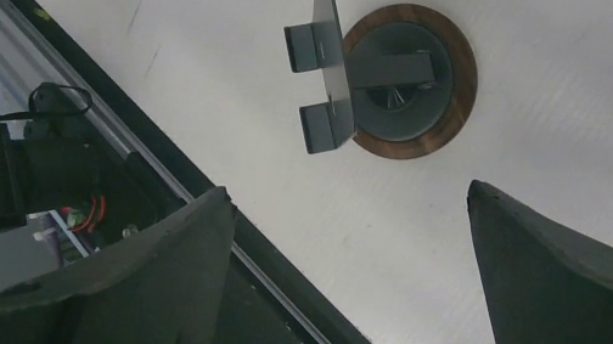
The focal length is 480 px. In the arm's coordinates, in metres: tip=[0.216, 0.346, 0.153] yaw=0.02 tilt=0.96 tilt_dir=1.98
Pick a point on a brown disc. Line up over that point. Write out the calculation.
Brown disc: at (436, 22)
Where the gripper would land: (470, 163)
Error right in the image ≈ -0.018 m
Error up in the image ≈ 0.081 m
Image right, in the arm's axes = (cos(yaw), sin(yaw)) = (cos(0.02), sin(0.02)) = (1.000, 0.020)
Image up, in the arm's axes = (-sin(yaw), cos(yaw)) = (-0.020, 1.000)
Move = error right * image right + error up * image up = -0.018 * (1.000, 0.020) + 0.081 * (-0.020, 1.000) = (-0.020, 0.081) m
Goal = tip + move = (0.216, 0.346) + (-0.020, 0.081) = (0.196, 0.427) m
Distance to move = sqrt((-0.020)^2 + 0.081^2) = 0.083 m
Lined up already (within 0.02 m)? 0.083 >= 0.02, so no
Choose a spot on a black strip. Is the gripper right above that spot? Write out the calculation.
Black strip: at (336, 328)
Where the gripper would land: (470, 163)
Error right in the image ≈ -0.093 m
Error up in the image ≈ -0.116 m
Image right, in the arm's axes = (cos(yaw), sin(yaw)) = (cos(0.02), sin(0.02)) = (1.000, 0.020)
Image up, in the arm's axes = (-sin(yaw), cos(yaw)) = (-0.020, 1.000)
Move = error right * image right + error up * image up = -0.093 * (1.000, 0.020) + (-0.116) * (-0.020, 1.000) = (-0.091, -0.118) m
Goal = tip + move = (0.216, 0.346) + (-0.091, -0.118) = (0.125, 0.228) m
Distance to move = sqrt((-0.091)^2 + (-0.118)^2) = 0.149 m
Lined up (within 0.02 m)? 0.149 >= 0.02, so no
